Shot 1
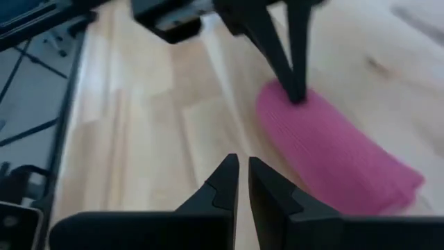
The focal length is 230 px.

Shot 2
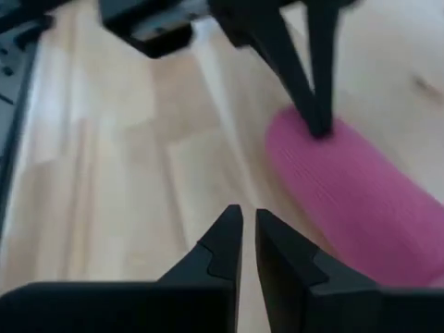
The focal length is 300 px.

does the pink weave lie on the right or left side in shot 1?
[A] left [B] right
B
